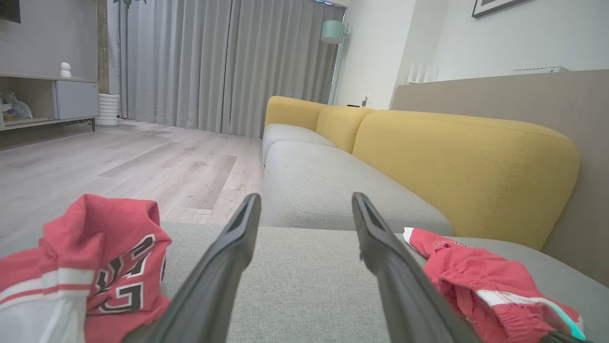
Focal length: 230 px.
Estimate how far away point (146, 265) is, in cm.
19.8
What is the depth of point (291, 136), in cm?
182.9
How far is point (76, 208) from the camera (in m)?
0.166
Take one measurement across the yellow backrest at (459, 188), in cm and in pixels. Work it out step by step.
Actual size ≈ 41.0 cm
Edge pixels: (453, 228), (472, 117)
Apparent size = √((472 - 453)² + (228 - 117)²) = 113 px
